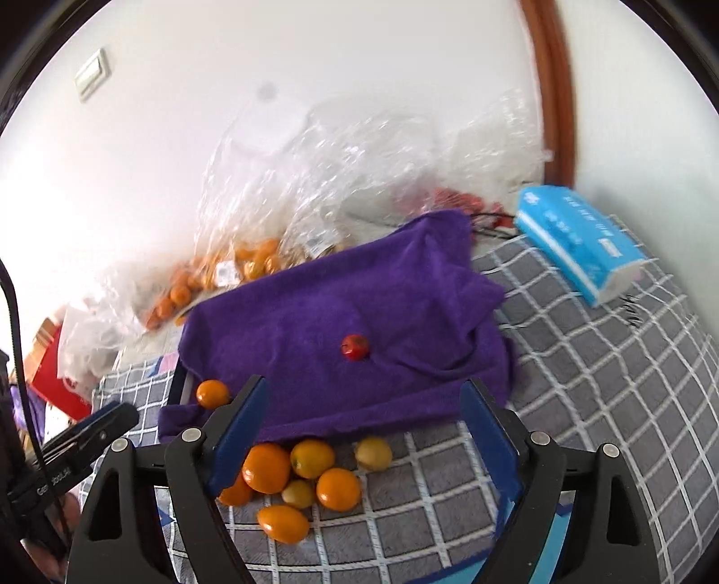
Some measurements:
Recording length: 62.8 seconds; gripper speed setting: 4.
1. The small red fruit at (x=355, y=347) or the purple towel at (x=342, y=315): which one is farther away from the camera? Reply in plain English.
The purple towel is farther.
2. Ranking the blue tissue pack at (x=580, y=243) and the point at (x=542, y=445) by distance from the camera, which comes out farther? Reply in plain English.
That would be the blue tissue pack at (x=580, y=243).
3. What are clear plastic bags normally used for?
They are used for holding and carrying things.
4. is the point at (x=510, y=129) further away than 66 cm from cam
No.
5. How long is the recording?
The recording is 62.8 seconds long.
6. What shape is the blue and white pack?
A rectangular box shape
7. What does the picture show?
A gripper reaches over a grey checked cover with a purple cloth, scattered orange and yellowish fruits, a small red fruit, plastic bags and a blue pack.
